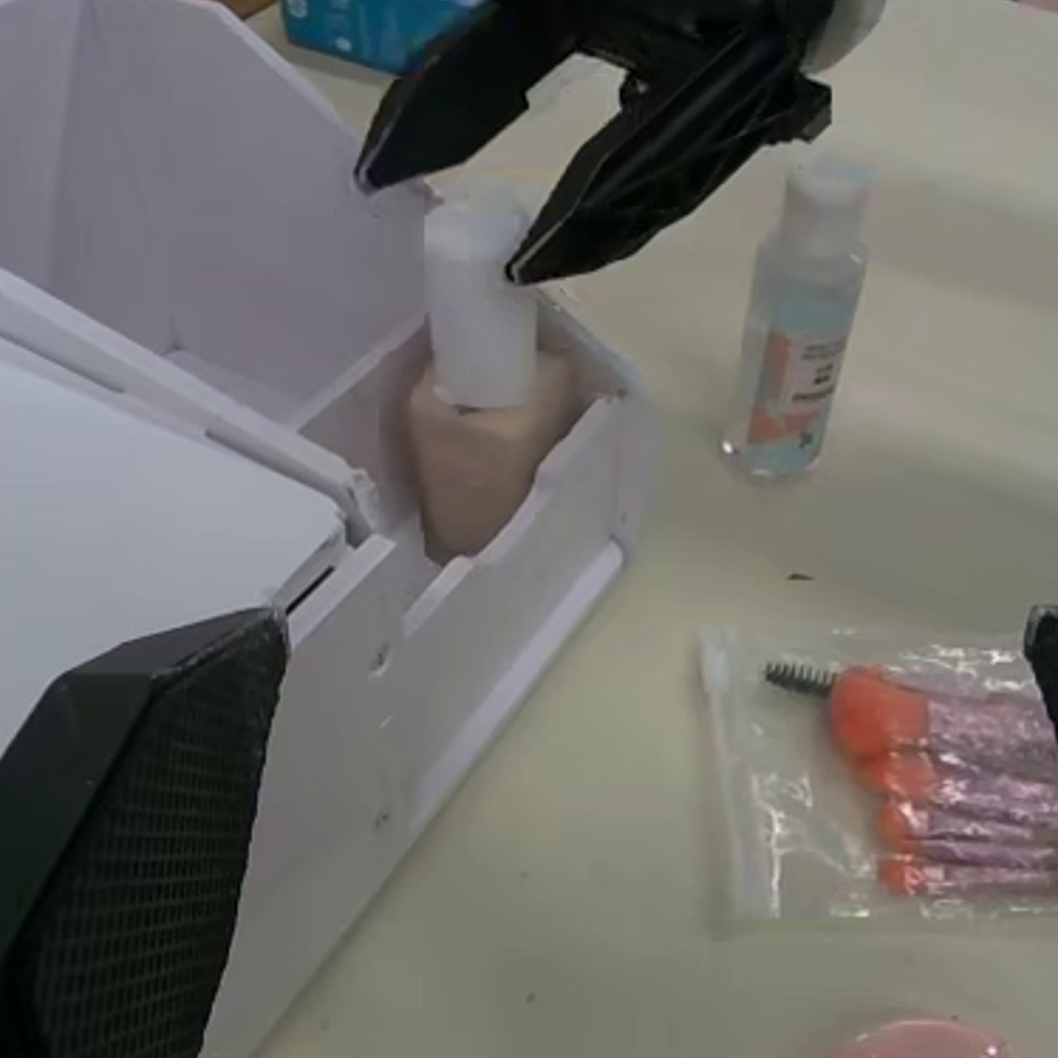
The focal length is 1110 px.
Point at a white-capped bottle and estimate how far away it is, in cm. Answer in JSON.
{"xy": [816, 261], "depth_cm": 30.8}
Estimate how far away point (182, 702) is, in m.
0.08
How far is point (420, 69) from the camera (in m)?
0.25
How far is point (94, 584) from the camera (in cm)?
16.9
